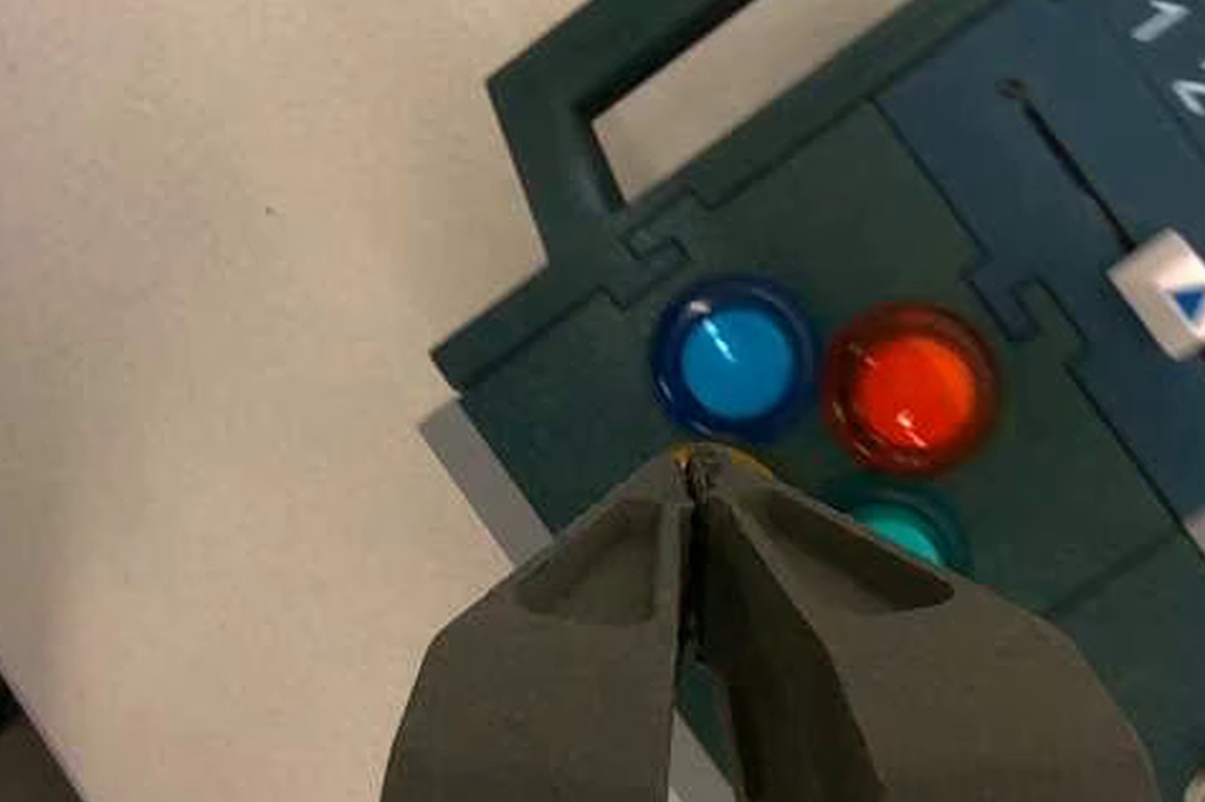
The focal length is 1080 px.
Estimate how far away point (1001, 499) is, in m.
0.20
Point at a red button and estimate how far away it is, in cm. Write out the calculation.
Location: (910, 378)
Edge pixels: (826, 389), (993, 389)
Size in pixels = 993 - 826 = 167 px
Physical size: about 3.0 cm
Depth = focal length * physical size / size in pixels = 1080 * 3.0 / 167 = 19.4 cm
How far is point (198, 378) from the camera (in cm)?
31.4
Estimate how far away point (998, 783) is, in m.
0.07
